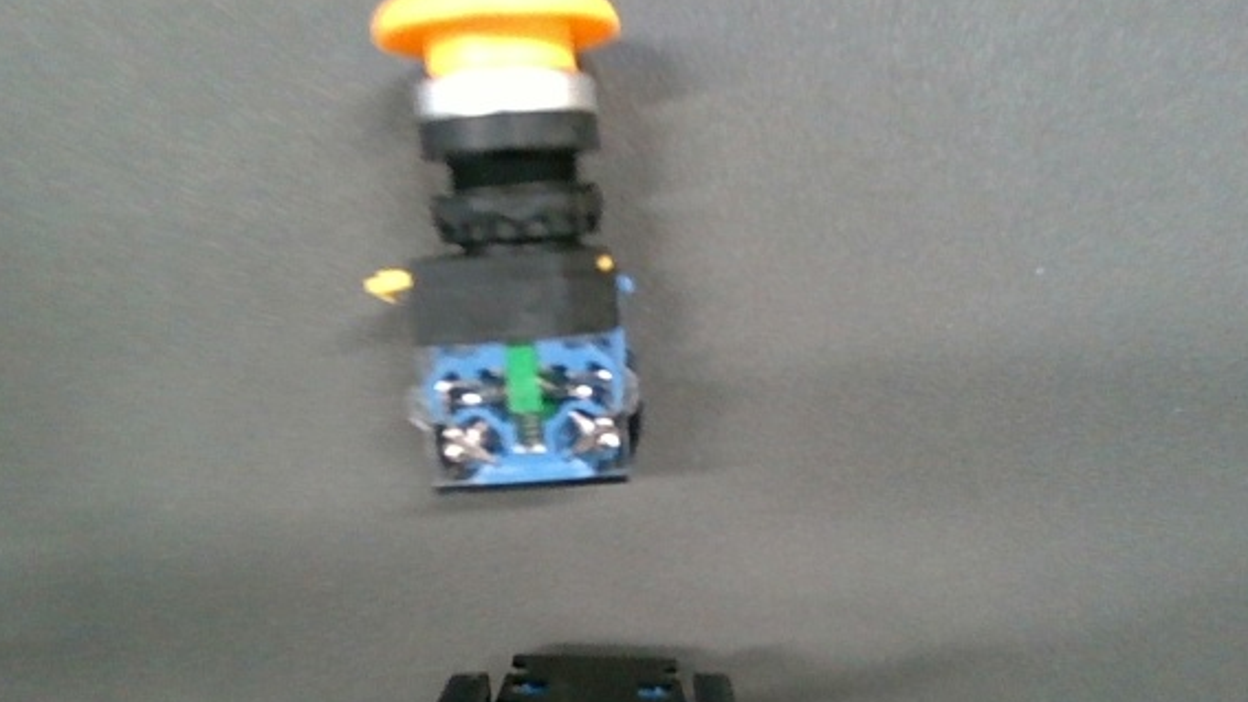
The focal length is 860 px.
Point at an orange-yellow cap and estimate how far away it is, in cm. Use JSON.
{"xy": [491, 18], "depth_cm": 12.4}
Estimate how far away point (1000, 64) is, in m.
0.154
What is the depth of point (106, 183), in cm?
16.1
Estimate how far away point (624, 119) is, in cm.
15.8
